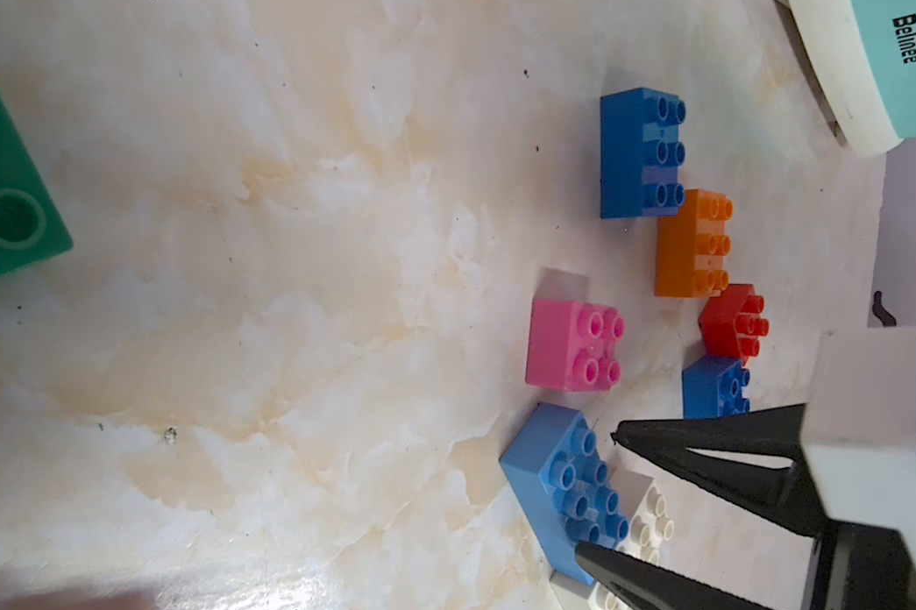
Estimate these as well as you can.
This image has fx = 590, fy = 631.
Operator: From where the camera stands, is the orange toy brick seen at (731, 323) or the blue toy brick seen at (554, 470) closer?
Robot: The blue toy brick
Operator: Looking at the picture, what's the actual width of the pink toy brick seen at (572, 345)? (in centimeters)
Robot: 3.4 centimeters
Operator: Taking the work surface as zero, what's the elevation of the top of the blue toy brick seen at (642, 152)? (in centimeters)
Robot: 2.2 centimeters
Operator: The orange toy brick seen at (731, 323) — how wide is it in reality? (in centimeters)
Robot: 3.8 centimeters
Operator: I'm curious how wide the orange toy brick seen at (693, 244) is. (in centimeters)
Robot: 3.4 centimeters
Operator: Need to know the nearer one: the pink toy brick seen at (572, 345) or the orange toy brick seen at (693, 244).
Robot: The pink toy brick
